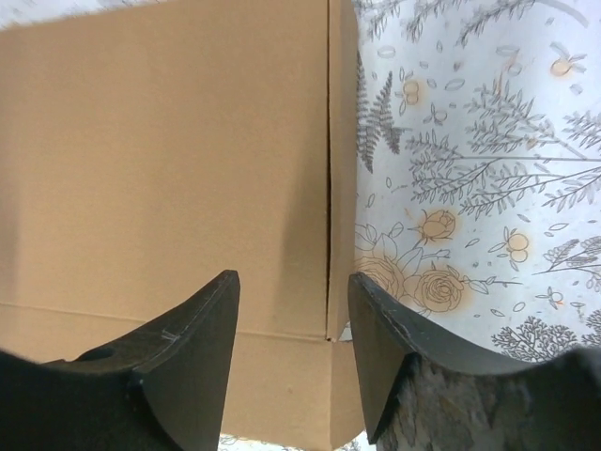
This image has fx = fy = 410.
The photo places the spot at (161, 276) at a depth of 23.4 centimetres.
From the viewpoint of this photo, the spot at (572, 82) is 22.0 centimetres away.
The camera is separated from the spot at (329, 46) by 19.9 centimetres.
